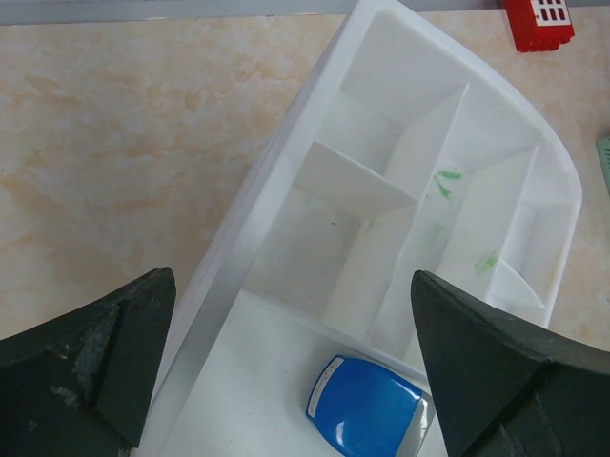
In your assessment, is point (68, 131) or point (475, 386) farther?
point (68, 131)

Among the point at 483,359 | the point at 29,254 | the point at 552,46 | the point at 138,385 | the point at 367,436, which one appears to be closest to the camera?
the point at 483,359

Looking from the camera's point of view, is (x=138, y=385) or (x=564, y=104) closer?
(x=138, y=385)

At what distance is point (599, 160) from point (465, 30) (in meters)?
0.251

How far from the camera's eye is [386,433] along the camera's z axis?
0.247m

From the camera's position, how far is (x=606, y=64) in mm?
591

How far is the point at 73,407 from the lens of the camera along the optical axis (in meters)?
0.081

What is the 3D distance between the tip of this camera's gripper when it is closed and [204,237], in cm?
26.2

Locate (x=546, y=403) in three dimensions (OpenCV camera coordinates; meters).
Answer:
(0.041, 0.030, 0.072)

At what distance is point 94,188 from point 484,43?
19.48 inches

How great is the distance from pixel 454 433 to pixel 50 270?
35.7 cm

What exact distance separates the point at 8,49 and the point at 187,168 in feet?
0.635

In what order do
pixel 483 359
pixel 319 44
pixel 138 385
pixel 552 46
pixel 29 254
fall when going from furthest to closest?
1. pixel 552 46
2. pixel 319 44
3. pixel 29 254
4. pixel 138 385
5. pixel 483 359

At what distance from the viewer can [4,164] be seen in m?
0.352

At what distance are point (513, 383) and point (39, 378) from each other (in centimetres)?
8.8

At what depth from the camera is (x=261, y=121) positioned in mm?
428

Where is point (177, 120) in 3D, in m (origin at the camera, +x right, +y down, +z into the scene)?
(-0.126, -0.107, 0.402)

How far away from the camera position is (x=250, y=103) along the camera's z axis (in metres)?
0.427

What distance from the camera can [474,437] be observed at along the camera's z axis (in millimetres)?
99

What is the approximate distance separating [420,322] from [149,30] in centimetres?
40.3

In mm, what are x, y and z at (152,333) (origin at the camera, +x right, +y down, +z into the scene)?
(-47, 32, 125)

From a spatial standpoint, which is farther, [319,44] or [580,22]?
[580,22]

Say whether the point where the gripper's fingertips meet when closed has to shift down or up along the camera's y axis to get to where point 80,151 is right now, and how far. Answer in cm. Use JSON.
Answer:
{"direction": "up", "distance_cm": 9.0}

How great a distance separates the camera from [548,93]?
551 millimetres

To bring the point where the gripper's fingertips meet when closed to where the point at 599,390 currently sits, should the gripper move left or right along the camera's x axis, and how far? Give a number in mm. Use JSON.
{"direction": "right", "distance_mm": 48}

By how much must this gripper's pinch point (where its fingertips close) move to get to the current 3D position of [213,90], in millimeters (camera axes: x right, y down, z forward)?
(-89, -160, 268)

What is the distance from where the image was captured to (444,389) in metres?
0.118
